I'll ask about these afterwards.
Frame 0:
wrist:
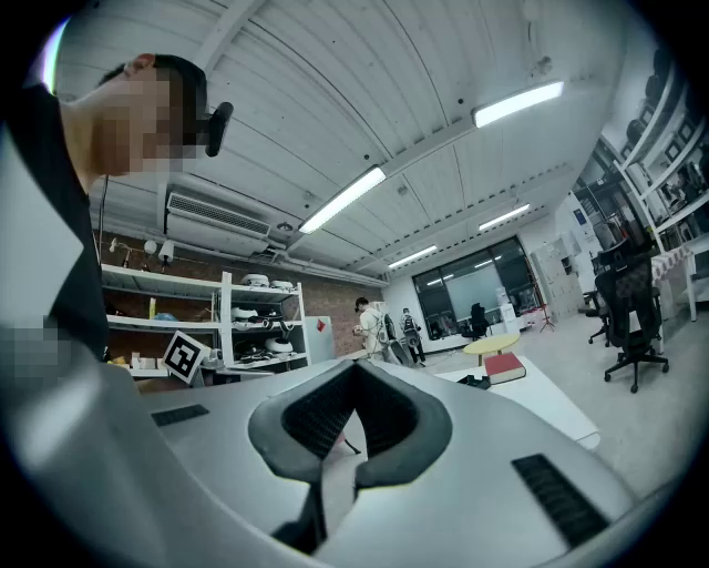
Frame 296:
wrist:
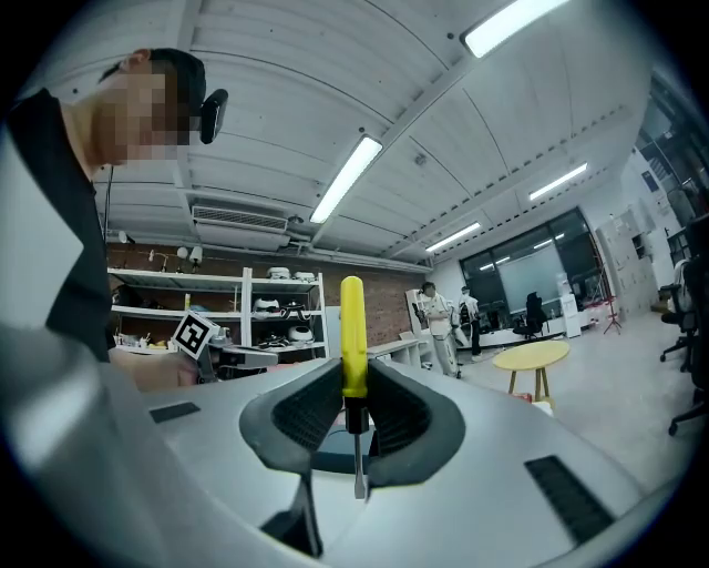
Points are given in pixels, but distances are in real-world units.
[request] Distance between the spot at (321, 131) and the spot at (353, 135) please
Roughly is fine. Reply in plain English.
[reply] Roughly 0.3 metres.
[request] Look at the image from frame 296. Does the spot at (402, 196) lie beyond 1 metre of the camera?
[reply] yes
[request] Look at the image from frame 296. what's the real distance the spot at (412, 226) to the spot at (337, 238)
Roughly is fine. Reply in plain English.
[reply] It comes to 1.5 metres.
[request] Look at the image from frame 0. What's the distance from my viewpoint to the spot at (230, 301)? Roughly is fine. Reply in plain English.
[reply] The camera is 1.6 metres from the spot at (230, 301).
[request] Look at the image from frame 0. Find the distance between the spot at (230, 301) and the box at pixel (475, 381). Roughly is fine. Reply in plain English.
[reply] Best guess: 2.2 metres.
